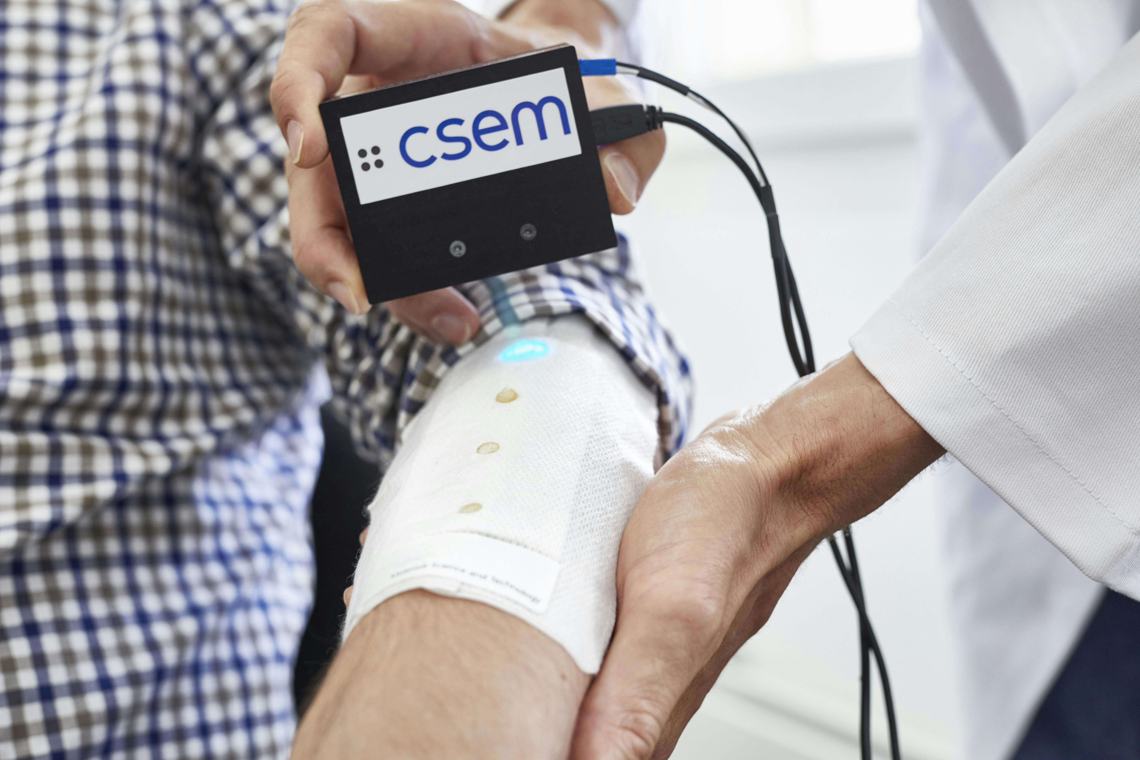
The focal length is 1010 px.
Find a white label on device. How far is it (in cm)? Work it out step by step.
Location: (462, 134)
Edges: (352, 160), (571, 110)
Span in pixels = sqrt((571 - 352)^2 + (160 - 110)^2) = 225 px
True span: about 7.9 cm
Depth = focal length * true span / span in pixels = 1010 * 7.9 / 225 = 35.5 cm
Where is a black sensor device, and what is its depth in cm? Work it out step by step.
Location: (469, 172)
Edges: (345, 202), (594, 142)
Span in pixels = sqrt((594 - 345)^2 + (202 - 142)^2) = 256 px
True span: about 9.1 cm
Depth = focal length * true span / span in pixels = 1010 * 9.1 / 256 = 35.9 cm
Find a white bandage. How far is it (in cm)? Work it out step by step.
Location: (519, 487)
Edges: (348, 634), (601, 336)
Span in pixels = sqrt((601 - 348)^2 + (634 - 336)^2) = 391 px
True span: about 13.0 cm
Depth = focal length * true span / span in pixels = 1010 * 13.0 / 391 = 33.6 cm
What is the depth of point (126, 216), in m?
0.452
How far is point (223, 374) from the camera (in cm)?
49.2
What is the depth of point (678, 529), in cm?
32.3
